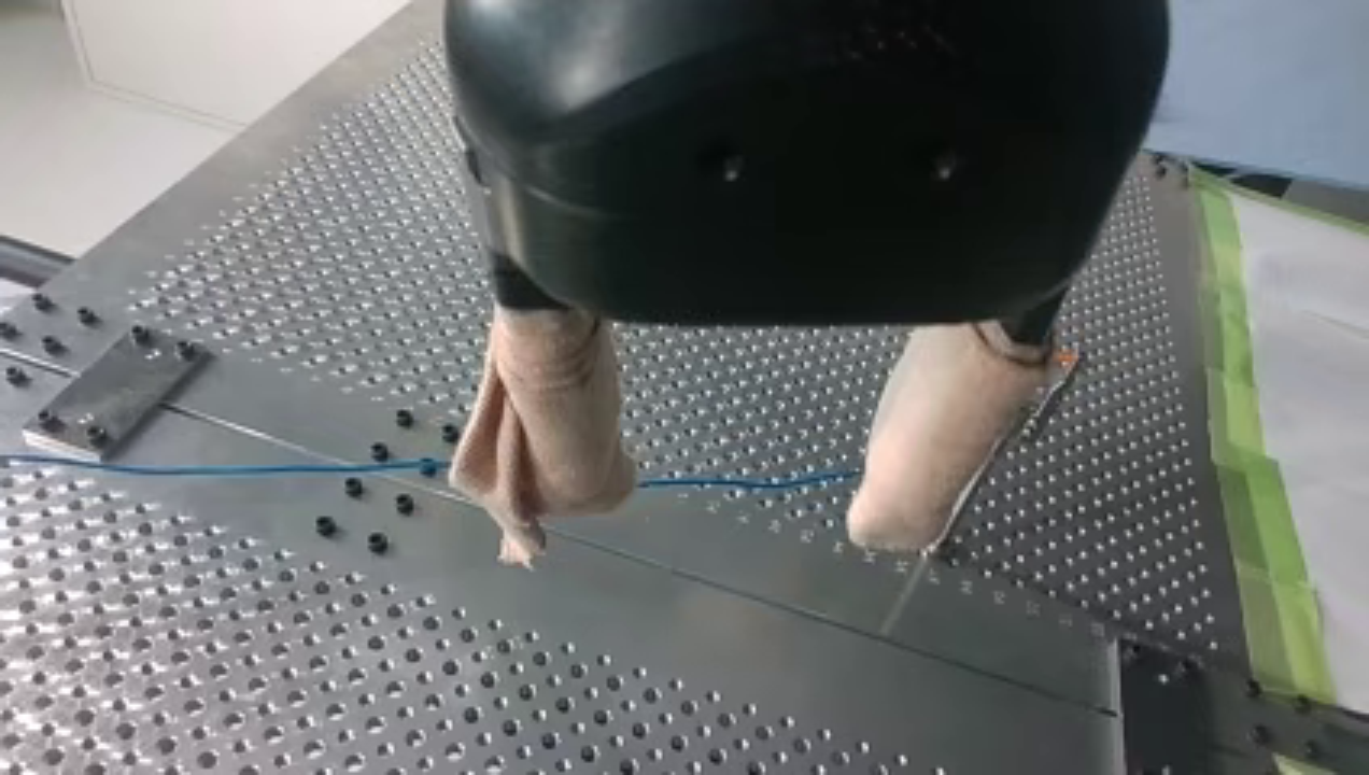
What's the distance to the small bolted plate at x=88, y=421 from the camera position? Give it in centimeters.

Maybe 55.3 centimeters.

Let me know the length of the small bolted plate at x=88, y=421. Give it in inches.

3.8 inches, roughly.

